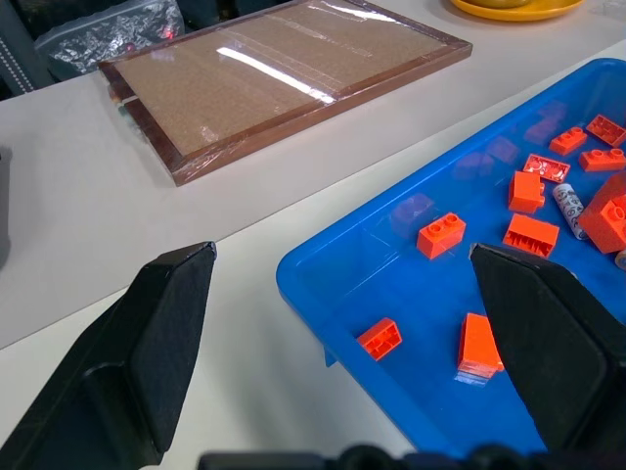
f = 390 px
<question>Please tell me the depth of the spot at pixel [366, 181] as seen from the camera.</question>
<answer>32.0 centimeters</answer>
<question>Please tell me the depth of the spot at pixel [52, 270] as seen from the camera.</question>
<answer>28.3 centimeters</answer>
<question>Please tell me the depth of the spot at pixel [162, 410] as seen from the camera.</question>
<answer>6.8 centimeters</answer>
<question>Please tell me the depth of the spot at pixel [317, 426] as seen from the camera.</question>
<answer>19.8 centimeters</answer>
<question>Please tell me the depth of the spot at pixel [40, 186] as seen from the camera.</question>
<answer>35.1 centimeters</answer>
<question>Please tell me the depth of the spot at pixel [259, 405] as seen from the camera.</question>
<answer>20.9 centimeters</answer>
